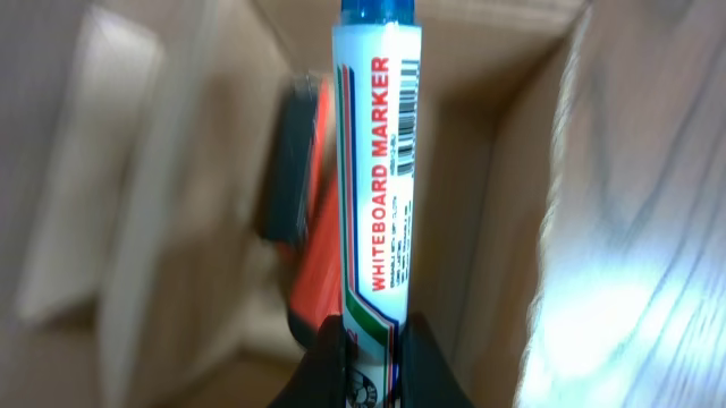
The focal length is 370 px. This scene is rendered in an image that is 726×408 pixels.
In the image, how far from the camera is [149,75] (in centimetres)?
25.2

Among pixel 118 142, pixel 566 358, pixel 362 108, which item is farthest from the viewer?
pixel 118 142

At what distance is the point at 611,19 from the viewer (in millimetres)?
226

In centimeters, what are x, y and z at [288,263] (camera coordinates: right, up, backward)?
(-4.8, -3.7, -23.0)

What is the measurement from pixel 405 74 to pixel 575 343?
0.712 feet

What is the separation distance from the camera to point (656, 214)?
0.22 m

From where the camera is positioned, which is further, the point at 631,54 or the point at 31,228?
the point at 31,228

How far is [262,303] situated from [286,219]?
0.06 metres

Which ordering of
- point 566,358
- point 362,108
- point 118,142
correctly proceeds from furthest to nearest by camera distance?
point 118,142, point 566,358, point 362,108

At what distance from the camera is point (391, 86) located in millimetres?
62

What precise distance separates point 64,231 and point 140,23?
0.15 m

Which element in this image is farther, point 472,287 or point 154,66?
point 154,66

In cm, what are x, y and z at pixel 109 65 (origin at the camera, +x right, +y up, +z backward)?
(-17.9, 9.8, -25.5)

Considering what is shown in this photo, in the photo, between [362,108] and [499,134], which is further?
[499,134]

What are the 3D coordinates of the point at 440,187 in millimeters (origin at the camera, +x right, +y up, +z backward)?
(45, 10, -225)

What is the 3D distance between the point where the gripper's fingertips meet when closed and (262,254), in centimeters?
15.0

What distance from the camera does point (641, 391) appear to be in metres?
0.21

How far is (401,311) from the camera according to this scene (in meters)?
0.08

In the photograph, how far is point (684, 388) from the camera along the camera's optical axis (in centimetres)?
20.7

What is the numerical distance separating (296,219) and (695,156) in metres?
0.24

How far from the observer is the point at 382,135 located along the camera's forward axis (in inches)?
2.55

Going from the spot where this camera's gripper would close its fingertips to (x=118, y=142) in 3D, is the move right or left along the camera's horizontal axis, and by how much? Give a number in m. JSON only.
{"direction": "left", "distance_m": 0.168}

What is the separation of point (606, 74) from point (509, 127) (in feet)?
0.25

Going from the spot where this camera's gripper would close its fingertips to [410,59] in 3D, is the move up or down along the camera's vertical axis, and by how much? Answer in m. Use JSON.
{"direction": "up", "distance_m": 0.058}

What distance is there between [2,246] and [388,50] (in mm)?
321

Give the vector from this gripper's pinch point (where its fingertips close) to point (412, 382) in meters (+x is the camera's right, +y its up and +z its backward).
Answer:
(0.009, 0.004, 0.034)

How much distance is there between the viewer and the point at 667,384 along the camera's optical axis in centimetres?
20.8
